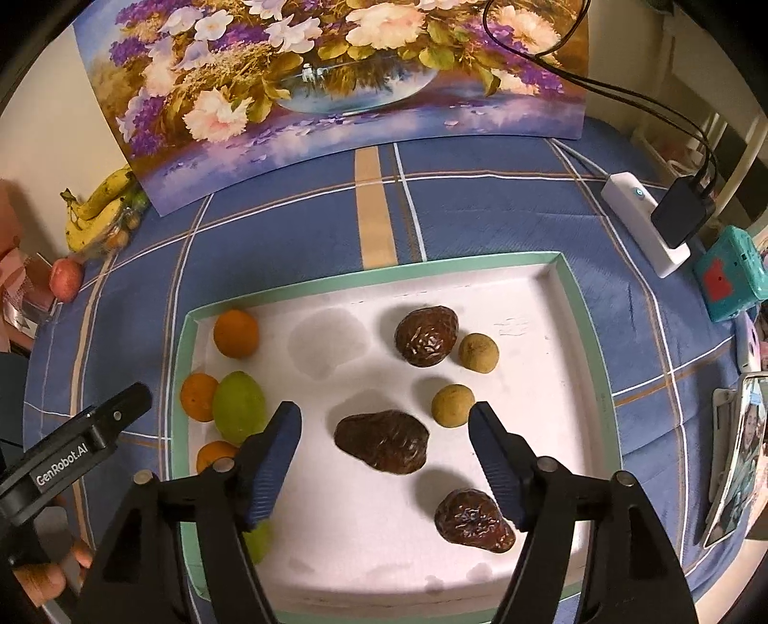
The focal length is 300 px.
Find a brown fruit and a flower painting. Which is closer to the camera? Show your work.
Brown fruit: at (425, 336), depth ~ 17.1 cm
Flower painting: at (294, 96), depth ~ 22.9 cm
Compare the depths: 17.1 < 22.9
Closer: brown fruit
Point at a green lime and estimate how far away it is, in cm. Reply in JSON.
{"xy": [238, 397], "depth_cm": 16.9}
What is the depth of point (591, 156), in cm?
25.6
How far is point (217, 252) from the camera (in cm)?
25.9
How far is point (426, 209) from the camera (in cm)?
23.6
